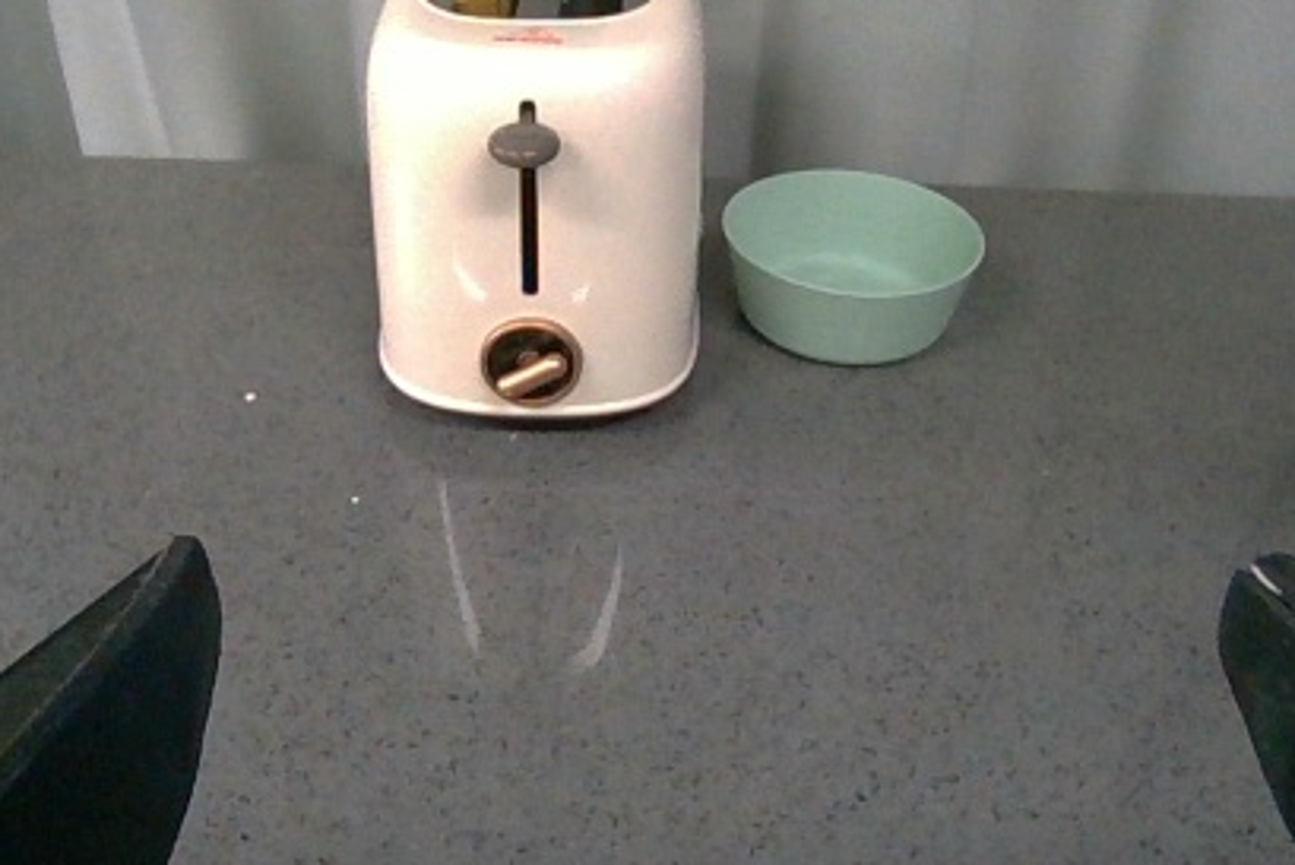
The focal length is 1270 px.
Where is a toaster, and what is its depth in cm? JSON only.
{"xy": [530, 134], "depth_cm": 43.1}
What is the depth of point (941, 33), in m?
0.68
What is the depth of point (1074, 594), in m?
0.45
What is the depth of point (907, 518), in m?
0.48
